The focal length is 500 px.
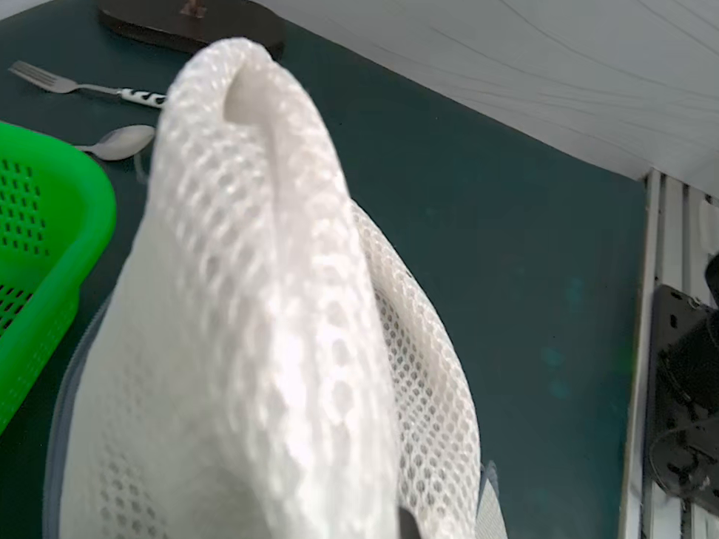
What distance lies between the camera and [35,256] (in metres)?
0.35

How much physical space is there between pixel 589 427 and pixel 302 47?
521mm

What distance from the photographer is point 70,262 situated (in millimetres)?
268

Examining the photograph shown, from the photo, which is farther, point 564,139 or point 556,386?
point 564,139

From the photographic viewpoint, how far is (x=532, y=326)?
0.43m

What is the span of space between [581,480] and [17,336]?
0.36 meters

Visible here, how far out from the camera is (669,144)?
0.61 m

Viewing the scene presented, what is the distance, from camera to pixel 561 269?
48.0cm

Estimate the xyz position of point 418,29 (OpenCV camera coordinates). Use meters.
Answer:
(0.080, -0.303, 0.659)

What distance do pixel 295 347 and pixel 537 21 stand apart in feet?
2.08

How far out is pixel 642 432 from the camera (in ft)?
1.26

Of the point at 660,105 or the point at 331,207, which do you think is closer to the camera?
the point at 331,207

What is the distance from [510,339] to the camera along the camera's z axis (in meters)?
0.42

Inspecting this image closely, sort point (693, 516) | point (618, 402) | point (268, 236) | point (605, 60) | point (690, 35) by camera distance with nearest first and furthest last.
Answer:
point (268, 236) → point (693, 516) → point (618, 402) → point (690, 35) → point (605, 60)

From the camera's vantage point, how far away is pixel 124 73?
1.731 feet

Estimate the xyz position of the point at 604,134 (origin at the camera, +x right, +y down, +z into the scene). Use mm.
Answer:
(319, -165, 633)

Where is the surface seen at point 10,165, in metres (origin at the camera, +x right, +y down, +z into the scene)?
(-0.215, -0.060, 0.313)

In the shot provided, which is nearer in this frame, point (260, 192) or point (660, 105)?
point (260, 192)

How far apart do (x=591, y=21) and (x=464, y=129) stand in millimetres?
182

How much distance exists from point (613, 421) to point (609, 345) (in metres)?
0.07

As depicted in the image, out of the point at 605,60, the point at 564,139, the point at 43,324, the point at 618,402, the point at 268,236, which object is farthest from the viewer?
the point at 564,139

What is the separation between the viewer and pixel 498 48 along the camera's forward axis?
62.7 cm

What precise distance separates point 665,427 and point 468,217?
0.781 ft
